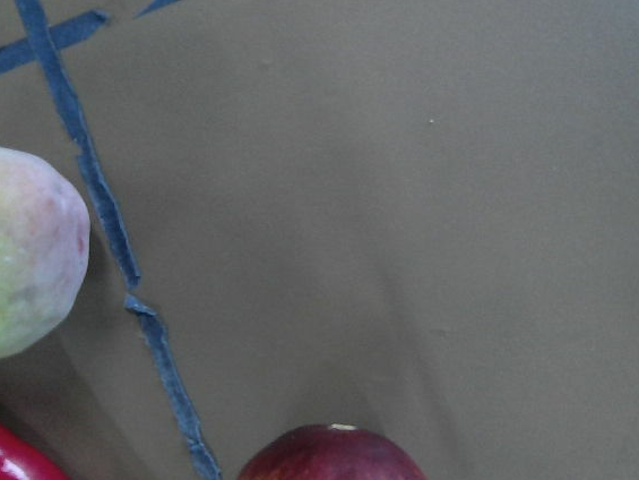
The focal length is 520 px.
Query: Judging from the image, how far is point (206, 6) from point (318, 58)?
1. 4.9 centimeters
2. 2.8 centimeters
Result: 1
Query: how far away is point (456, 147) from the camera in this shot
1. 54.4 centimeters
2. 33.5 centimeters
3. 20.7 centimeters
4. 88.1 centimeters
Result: 3
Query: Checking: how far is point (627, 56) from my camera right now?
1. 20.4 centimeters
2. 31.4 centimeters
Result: 1
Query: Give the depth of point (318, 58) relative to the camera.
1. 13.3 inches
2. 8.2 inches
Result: 2
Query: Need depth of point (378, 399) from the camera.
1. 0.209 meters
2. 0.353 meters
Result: 1
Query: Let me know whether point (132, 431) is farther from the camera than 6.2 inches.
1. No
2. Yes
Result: 2
